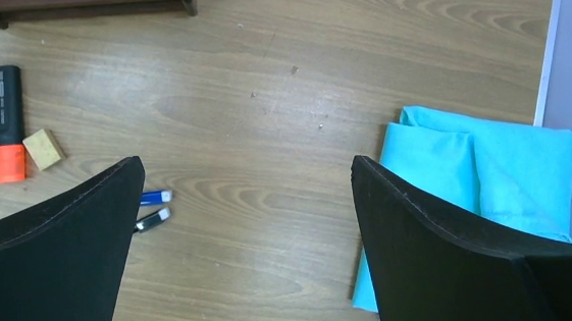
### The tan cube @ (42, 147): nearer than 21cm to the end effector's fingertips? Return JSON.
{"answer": false}

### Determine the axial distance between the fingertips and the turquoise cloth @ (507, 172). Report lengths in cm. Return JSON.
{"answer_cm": 10.8}

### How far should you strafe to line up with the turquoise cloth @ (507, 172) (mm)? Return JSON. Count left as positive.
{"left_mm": -231}

